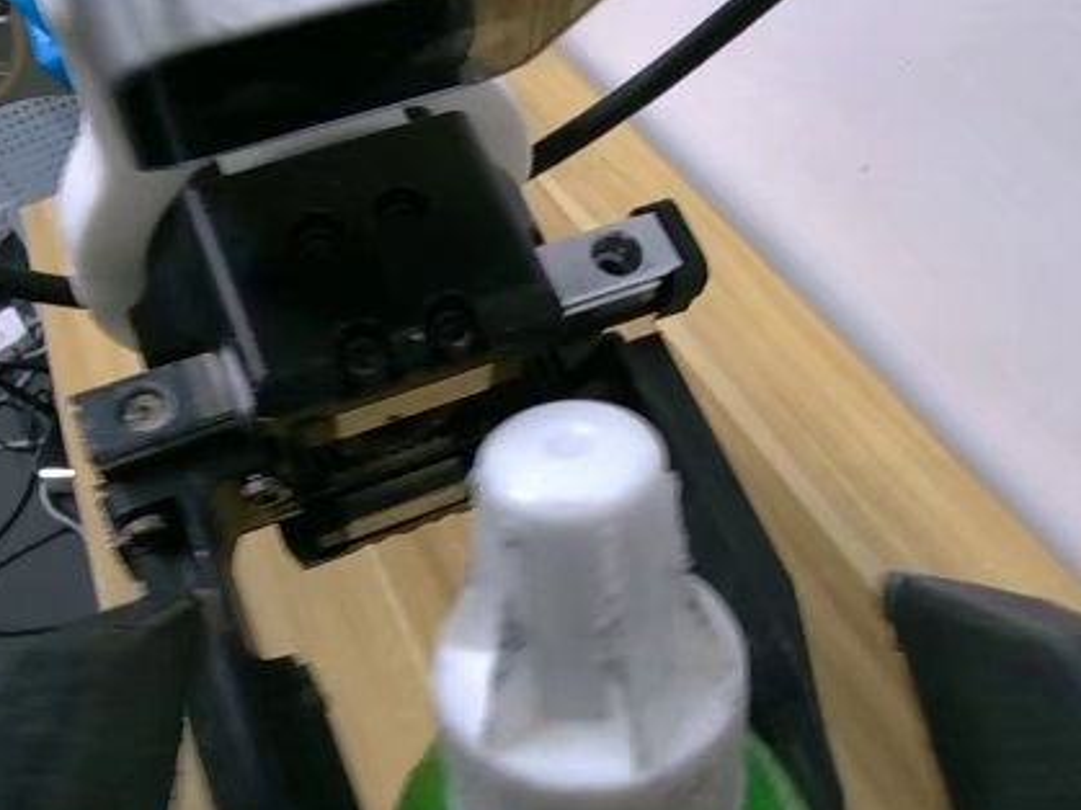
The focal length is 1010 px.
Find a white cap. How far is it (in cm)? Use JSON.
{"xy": [594, 697], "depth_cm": 7.8}
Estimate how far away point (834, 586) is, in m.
0.319
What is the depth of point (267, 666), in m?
0.118
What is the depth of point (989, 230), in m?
0.287
